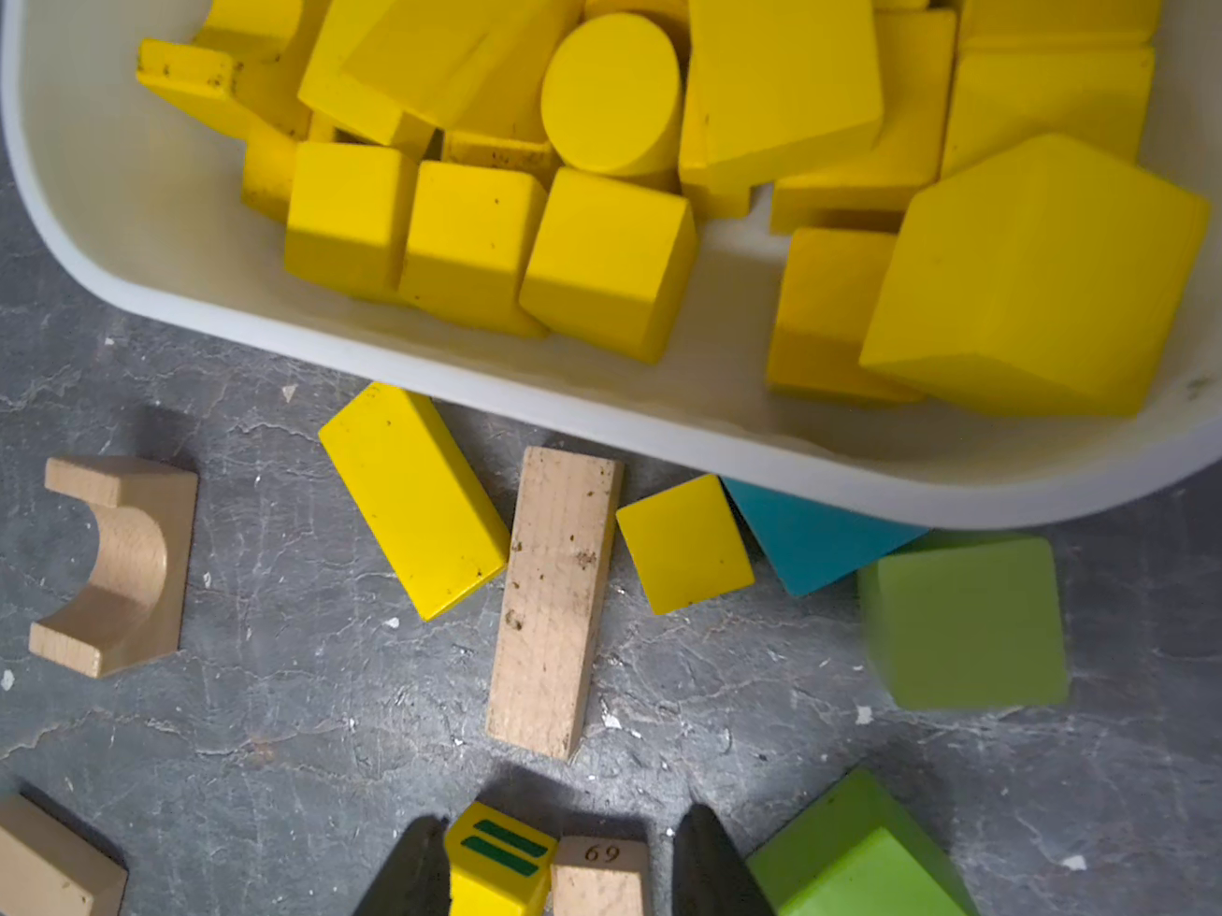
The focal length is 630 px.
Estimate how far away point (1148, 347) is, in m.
0.091
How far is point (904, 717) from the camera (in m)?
0.155
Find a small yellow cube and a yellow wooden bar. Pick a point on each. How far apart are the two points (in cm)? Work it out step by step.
Small yellow cube: pixel (684, 541), depth ≈ 14.2 cm
Yellow wooden bar: pixel (415, 498), depth ≈ 17.4 cm
Difference in the image plane ≈ 6.8 cm
Depth difference = 17.4 − 14.2 = 3.2 cm
Distance = √(difference in the image plane² + depth difference²) = √(6.8² + 3.2²) = 7.5 cm
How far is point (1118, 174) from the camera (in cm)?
9.0
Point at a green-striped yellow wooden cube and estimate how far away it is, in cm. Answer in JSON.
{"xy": [497, 913], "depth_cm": 15.7}
